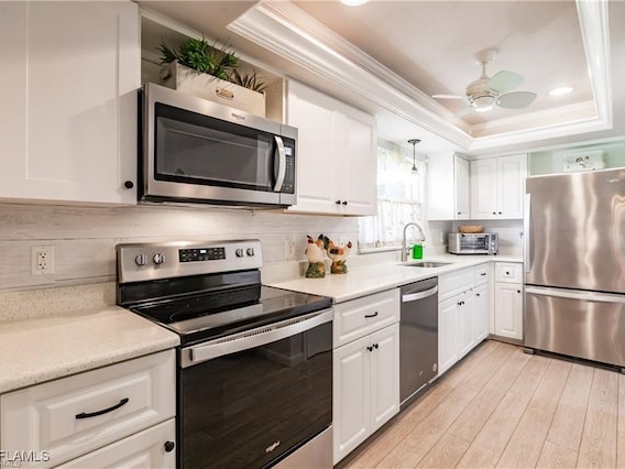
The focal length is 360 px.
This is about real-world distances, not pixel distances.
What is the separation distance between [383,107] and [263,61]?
3.26ft

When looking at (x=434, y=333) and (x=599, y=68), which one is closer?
(x=599, y=68)

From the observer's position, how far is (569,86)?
2.87 metres

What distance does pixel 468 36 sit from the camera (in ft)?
7.12

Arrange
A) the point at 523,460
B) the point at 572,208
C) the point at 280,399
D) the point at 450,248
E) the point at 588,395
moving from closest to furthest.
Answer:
the point at 280,399
the point at 523,460
the point at 588,395
the point at 572,208
the point at 450,248

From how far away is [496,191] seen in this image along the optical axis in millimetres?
4149

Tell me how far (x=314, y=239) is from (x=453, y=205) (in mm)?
2178

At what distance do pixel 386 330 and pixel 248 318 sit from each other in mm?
1038

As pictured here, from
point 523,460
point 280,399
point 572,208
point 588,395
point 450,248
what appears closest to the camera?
point 280,399

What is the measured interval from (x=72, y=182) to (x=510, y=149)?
402cm

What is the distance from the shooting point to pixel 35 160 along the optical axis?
1.21 meters

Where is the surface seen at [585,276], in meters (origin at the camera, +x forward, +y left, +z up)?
(3.07, -2.42, -0.37)

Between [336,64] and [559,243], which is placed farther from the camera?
[559,243]

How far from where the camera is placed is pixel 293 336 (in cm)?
154

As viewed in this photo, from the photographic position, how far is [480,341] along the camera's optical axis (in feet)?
11.6

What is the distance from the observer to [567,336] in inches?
125

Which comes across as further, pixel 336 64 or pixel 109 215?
pixel 336 64

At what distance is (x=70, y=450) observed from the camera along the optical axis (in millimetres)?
996

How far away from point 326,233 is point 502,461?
5.69 feet

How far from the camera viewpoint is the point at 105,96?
134cm

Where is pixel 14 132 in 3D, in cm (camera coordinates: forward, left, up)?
(117, 94, 32)

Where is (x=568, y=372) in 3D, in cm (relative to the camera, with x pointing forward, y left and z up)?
(294, -217, -117)

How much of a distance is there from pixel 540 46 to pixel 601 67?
0.41 meters
